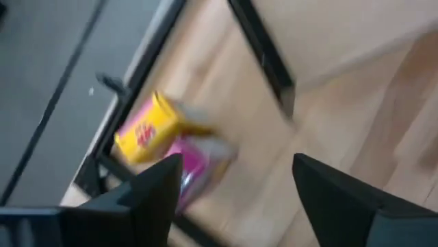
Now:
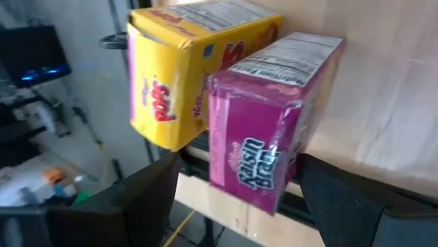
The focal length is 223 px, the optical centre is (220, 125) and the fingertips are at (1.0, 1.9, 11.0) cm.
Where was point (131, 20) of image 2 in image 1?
[156, 95]
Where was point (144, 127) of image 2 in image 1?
[123, 143]
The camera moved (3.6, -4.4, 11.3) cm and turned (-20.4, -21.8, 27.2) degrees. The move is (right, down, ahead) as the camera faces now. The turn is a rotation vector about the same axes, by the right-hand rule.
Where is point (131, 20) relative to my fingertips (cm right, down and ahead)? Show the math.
In image 1: (156, 95)
Lens distortion: small
With the camera's turn undone = (156, 95) rotated by (20.4, 21.8, -27.2) degrees = (212, 28)
Disparity in x = 212 - 131 = 81 px
Pixels from centre = 212 - 220 = -8 px
Depth = (focal length · move right - pixels from centre · move ahead) / disparity = (223 · 3.6 - (-8) · 11.3) / 81 = (802.8 - (-90.4)) / 81 = 893.2 / 81 = 11.0 cm
Right of the camera = (x - centre x) · depth / focal length = (131 - 220) · 11.0 / 223 = -4.4 cm
Down from the camera = (y - centre y) · depth / focal length = (20 - 125) · 11.0 / 223 = -5.2 cm
From the fingertips = (right, down, depth) - fingertips = (-4.4, -5.2, 11.0) - (1.0, 1.9, 11.0) = (-5.4, -7.1, 0.0) cm
Between the fingers? no
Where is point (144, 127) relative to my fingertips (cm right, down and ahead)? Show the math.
In image 1: (123, 143)
Lens distortion: small
With the camera's turn undone = (123, 143) rotated by (20.4, 21.8, -27.2) degrees = (210, 87)
Disparity in x = 210 - 144 = 66 px
Pixels from centre = 210 - 220 = -10 px
Depth = (focal length · move right - pixels from centre · move ahead) / disparity = (223 · 3.6 - (-10) · 11.3) / 66 = (802.8 - (-113)) / 66 = 915.8 / 66 = 13.9 cm
Right of the camera = (x - centre x) · depth / focal length = (144 - 220) · 13.9 / 223 = -4.7 cm
Down from the camera = (y - centre y) · depth / focal length = (127 - 125) · 13.9 / 223 = 0.1 cm
From the fingertips = (right, down, depth) - fingertips = (-4.7, 0.1, 13.9) - (1.0, 1.9, 11.0) = (-5.7, -1.8, 2.9) cm
Between the fingers? no
